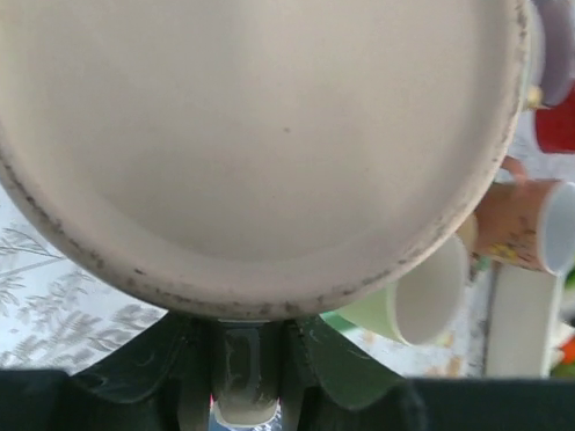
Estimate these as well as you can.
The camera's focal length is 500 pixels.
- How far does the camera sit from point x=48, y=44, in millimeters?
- about 86 millimeters
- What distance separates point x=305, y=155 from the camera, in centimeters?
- about 9.8 centimeters
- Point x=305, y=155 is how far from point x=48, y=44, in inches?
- about 2.0 inches
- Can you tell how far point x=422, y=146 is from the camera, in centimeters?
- about 10.2 centimeters
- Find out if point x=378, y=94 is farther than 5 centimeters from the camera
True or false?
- true
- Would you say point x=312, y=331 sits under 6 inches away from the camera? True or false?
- true
